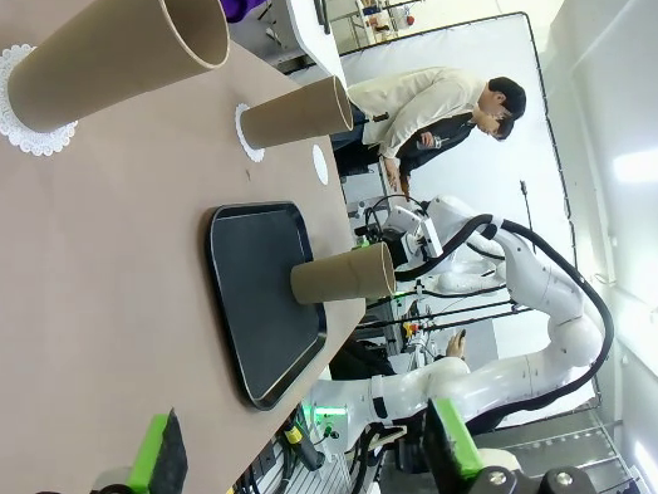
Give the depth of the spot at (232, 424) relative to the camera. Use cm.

48.5

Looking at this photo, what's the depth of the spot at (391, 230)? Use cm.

91.8

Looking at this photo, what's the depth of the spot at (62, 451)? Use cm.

25.9

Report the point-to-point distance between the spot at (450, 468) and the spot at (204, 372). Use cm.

40.1

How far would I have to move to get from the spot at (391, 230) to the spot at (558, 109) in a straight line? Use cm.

356.5

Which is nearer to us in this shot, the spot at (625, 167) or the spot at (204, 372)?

spot at (204, 372)

